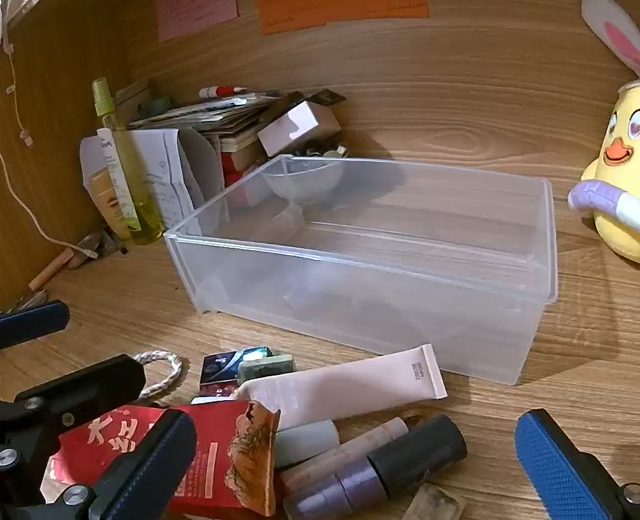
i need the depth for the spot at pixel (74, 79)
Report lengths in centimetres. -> Somewhere near 43.4 centimetres.
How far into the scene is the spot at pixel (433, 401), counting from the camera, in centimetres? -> Roughly 20.1 centimetres from the viewpoint.
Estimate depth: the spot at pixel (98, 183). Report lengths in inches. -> Depth: 16.6 inches.
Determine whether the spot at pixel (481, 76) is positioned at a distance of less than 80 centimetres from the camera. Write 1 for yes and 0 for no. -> 1
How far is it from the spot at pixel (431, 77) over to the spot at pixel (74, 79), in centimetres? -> 49.9 centimetres
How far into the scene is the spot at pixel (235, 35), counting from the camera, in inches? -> It's 17.3 inches away.
